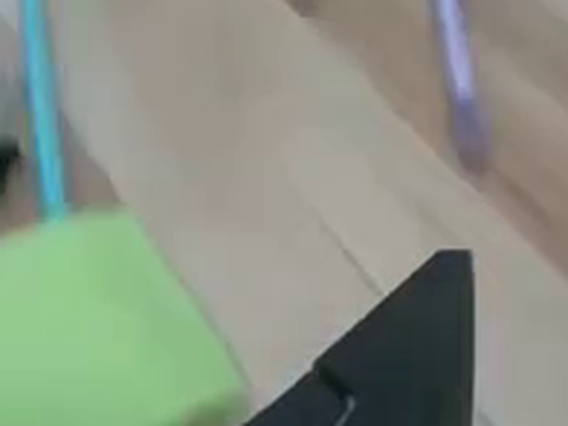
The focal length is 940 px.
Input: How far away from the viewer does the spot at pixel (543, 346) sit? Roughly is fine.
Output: Roughly 24 centimetres.
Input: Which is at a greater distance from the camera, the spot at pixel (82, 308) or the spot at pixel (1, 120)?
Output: The spot at pixel (1, 120).
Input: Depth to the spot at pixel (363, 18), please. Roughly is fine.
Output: Roughly 34 centimetres.
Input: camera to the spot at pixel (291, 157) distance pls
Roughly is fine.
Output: Roughly 29 centimetres.
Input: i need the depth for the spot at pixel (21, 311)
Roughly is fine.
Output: Roughly 26 centimetres.
